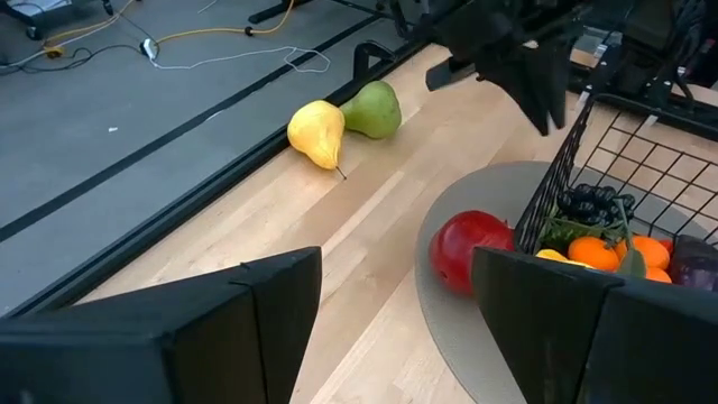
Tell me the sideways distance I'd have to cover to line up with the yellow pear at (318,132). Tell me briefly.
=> 7.2cm left, more or less.
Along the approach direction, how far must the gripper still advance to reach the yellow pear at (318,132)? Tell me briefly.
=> Close to 40.1cm.
